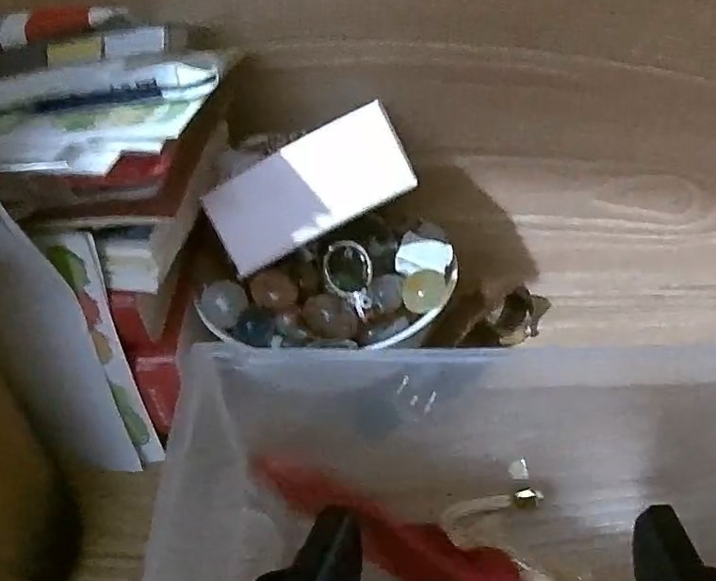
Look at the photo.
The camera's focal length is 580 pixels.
(1) In terms of distance to the camera, which is greater: the spot at pixel 196,262 or the spot at pixel 610,167? Format: JSON
Solution: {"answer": "spot at pixel 610,167"}
(2) In terms of distance to the camera, which is greater: the spot at pixel 560,290 or the spot at pixel 214,203? Format: JSON
Solution: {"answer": "spot at pixel 560,290"}
(3) In terms of distance to the camera, which is greater: the spot at pixel 35,395 or the spot at pixel 280,53? Format: JSON
Solution: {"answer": "spot at pixel 280,53"}
(4) 2.9 inches — is the spot at pixel 77,301 closer than that to the camera? Format: JSON
Solution: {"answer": false}
